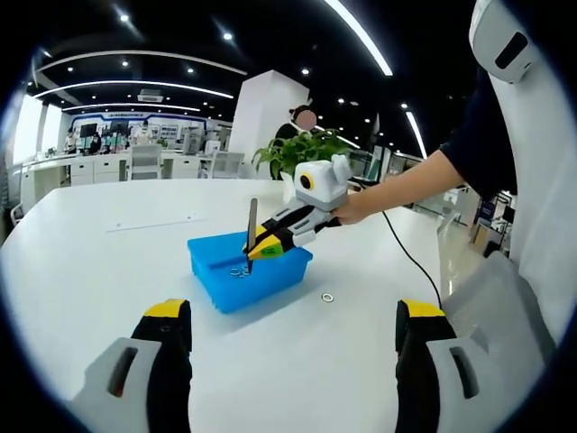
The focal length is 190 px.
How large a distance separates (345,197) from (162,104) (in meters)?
6.72

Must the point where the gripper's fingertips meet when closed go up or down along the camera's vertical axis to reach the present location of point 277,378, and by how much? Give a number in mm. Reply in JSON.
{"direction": "down", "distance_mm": 101}

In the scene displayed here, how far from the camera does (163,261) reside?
0.877 feet

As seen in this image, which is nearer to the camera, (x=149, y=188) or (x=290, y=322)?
(x=290, y=322)

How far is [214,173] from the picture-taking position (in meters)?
2.51

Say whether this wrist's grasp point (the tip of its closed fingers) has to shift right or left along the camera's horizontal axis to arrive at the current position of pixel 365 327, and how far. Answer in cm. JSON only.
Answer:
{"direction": "right", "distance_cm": 10.1}

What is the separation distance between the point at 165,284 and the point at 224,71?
4.68 metres

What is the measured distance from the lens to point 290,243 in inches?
10.38

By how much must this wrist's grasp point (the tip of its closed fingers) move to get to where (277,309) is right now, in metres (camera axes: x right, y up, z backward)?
(-0.024, -0.068, -0.122)

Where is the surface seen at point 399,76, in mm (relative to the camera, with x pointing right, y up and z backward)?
(1896, 2477, -2251)

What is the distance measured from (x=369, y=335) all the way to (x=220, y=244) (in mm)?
271

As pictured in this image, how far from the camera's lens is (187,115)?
500.3 centimetres

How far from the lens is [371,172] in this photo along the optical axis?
6.356 feet

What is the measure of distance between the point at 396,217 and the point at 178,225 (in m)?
1.08

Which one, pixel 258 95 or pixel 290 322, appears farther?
pixel 258 95

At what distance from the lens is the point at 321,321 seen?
8.96 inches

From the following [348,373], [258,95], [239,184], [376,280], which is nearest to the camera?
[348,373]

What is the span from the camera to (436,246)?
0.63m

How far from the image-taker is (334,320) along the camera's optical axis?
0.23 metres

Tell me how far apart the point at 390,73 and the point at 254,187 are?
261.6 cm

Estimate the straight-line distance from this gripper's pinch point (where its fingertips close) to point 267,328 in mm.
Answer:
121

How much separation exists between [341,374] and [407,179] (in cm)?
30.2

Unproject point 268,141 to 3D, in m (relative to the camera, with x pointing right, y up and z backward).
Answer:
(-0.439, 1.387, -3.276)

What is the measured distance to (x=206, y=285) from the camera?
0.717 feet

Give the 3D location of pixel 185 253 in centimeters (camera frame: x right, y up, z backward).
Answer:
(-19.8, -6.8, -30.8)

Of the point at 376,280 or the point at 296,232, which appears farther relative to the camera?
the point at 376,280

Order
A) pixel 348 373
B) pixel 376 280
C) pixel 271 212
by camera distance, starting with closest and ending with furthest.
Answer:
pixel 348 373 < pixel 376 280 < pixel 271 212
